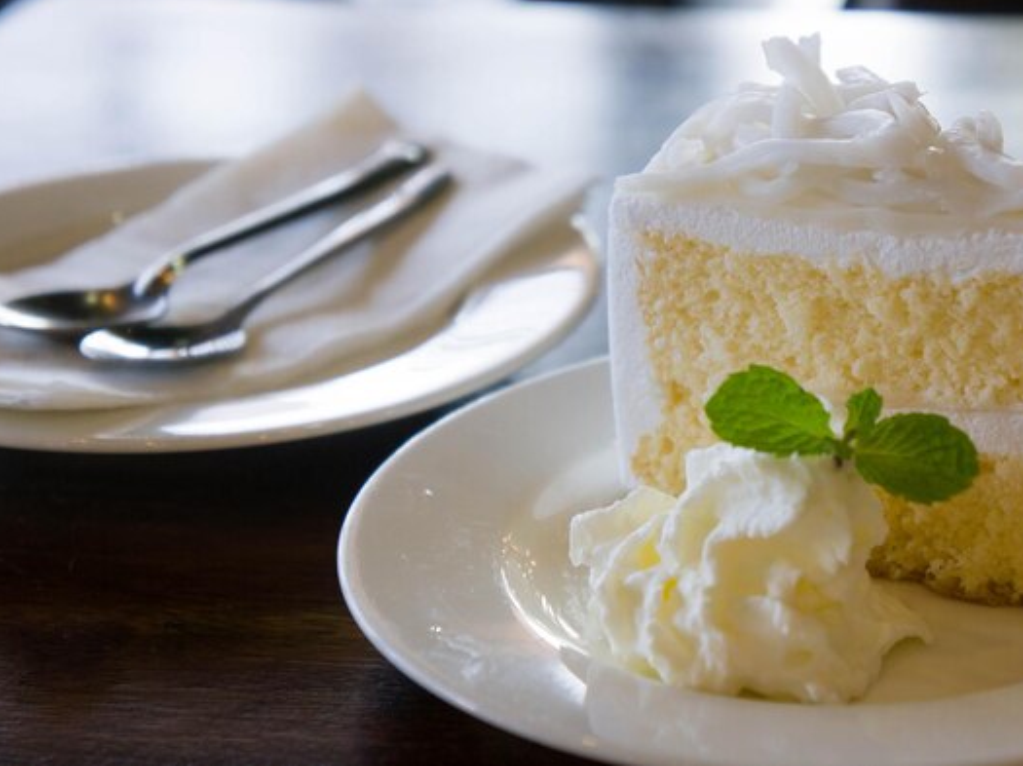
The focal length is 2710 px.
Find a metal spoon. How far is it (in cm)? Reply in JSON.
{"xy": [236, 314], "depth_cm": 64.3}
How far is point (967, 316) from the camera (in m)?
0.51
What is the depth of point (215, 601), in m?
0.52
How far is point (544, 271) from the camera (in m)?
0.66
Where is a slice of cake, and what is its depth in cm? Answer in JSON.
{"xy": [891, 316], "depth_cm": 52.0}
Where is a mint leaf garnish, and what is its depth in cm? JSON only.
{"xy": [862, 439], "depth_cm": 49.4}
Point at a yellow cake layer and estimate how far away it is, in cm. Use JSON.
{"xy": [873, 336], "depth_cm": 52.3}
